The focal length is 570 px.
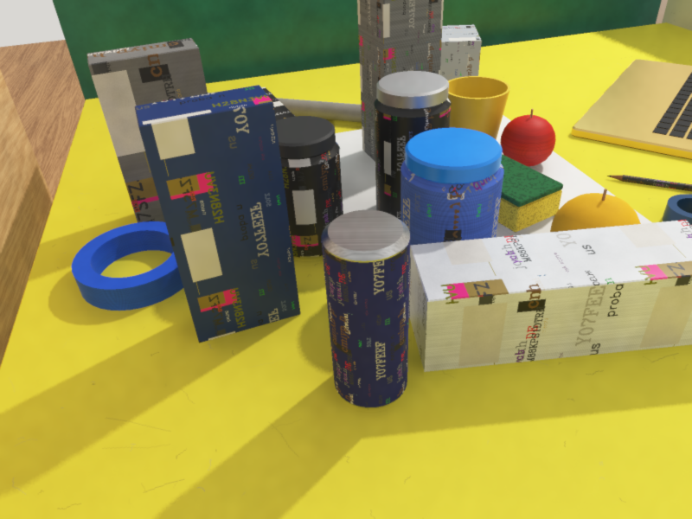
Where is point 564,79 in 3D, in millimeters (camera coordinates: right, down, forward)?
(351, -290, 912)

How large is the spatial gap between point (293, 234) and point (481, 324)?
8.05 inches

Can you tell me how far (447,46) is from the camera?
800 mm

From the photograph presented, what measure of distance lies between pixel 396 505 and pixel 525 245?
20.9 centimetres

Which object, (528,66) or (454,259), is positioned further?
(528,66)

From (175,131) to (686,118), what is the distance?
0.671 meters

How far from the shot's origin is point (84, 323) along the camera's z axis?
0.484 meters

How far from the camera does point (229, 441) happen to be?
380mm

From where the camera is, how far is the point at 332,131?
1.617ft

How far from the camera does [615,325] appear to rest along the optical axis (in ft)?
1.342

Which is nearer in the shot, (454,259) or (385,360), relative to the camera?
(385,360)

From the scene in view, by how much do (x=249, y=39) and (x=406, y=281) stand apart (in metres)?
0.806

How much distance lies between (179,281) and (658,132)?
59.8 cm

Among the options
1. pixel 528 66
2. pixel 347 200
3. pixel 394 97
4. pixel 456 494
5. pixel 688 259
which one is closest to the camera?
pixel 456 494

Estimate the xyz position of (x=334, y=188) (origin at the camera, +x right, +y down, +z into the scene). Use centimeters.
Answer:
(-1.1, -6.4, 51.2)

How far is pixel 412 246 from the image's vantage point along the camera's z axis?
0.432 m

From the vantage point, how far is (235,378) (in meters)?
0.425

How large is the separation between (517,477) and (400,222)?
0.172m

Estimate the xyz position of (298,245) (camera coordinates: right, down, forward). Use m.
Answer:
(-0.044, -0.013, 0.531)

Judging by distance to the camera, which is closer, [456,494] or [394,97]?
[456,494]

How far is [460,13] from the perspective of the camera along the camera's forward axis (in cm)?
108.1

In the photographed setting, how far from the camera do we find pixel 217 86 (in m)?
0.966

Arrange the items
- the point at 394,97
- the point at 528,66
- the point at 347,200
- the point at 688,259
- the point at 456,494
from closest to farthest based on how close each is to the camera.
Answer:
the point at 456,494, the point at 688,259, the point at 394,97, the point at 347,200, the point at 528,66
